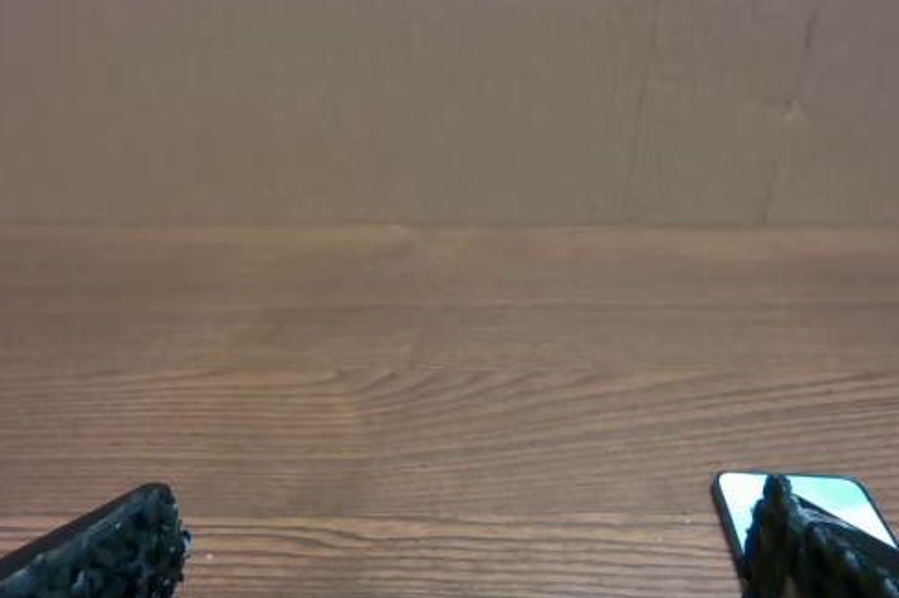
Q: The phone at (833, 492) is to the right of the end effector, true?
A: Yes.
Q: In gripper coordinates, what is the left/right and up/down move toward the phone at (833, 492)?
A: The gripper should go 182 millimeters right and 144 millimeters down.
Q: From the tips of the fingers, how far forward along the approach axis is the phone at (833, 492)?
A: 158 millimeters or so.
